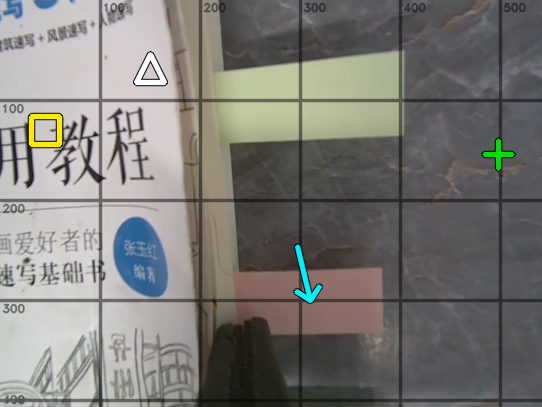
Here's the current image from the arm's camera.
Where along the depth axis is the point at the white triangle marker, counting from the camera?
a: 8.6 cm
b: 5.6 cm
a
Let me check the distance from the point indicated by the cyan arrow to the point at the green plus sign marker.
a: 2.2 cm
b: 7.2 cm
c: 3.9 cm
b
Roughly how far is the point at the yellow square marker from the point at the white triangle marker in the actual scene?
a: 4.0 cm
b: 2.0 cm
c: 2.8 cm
a
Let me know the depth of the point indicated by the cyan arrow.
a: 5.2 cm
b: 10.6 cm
b
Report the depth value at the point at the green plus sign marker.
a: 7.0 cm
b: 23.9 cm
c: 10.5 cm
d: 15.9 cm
c
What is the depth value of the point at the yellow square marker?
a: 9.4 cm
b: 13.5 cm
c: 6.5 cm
a
